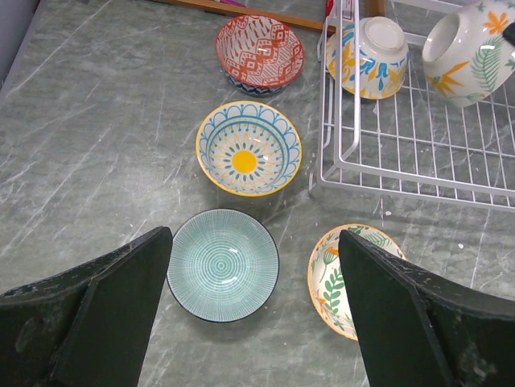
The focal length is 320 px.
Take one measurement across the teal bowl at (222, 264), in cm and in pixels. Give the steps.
Real size ≈ 11.1 cm
Opposite edges: (213, 321), (234, 211)
Size in the image = √((234 - 213)² + (321 - 211)²) = 112 px
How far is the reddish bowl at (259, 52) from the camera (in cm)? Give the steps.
Real size ≈ 11.8 cm
Opposite edges: (236, 17), (283, 89)
Size in the image = √((283 - 236)² + (89 - 17)²) = 86 px
Distance = focal length × real size / size in the image = 320 × 11.8 / 86 = 43.9 cm
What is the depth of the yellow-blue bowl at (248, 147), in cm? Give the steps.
Real size ≈ 12.3 cm
Opposite edges: (195, 148), (301, 148)
Size in the image = 301 - 195 = 106 px
Distance = focal length × real size / size in the image = 320 × 12.3 / 106 = 37.1 cm
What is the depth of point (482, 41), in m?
0.310
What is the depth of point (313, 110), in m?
0.462
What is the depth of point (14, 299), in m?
0.064
